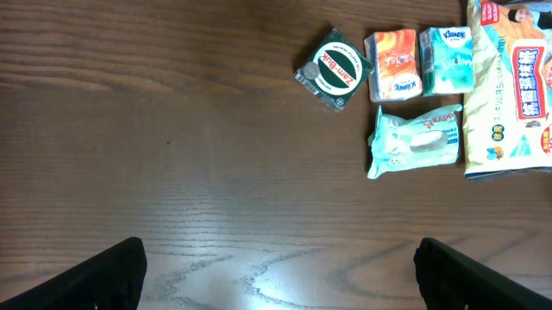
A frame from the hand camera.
- Estimate the green ointment box's real width, not how big it looks in the image. Report lengths in inches. Leave out the unit.
= 2.3
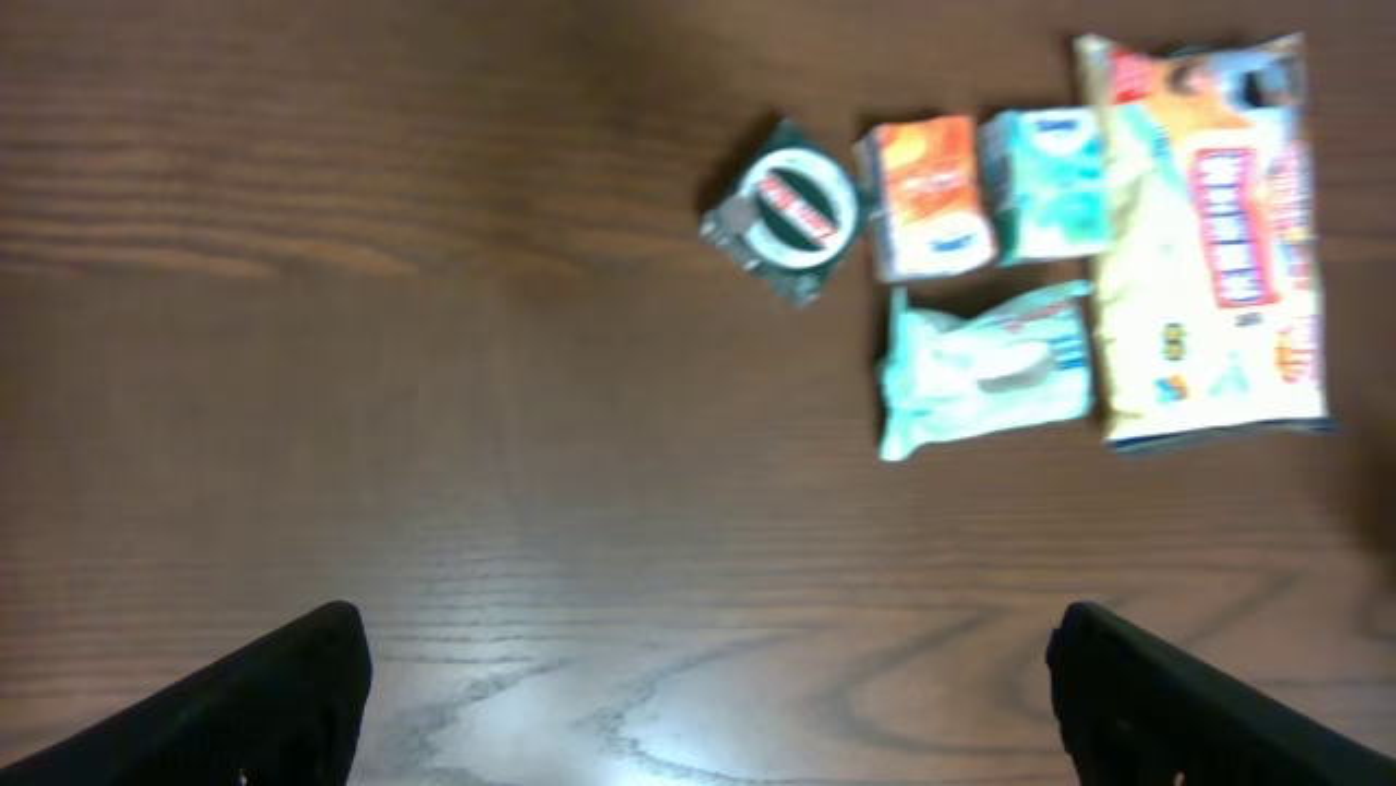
- Estimate the orange pack seen at (932, 232)'s real width, not how big it looks in the image. Report lengths in inches. Leave out the unit.
= 2.1
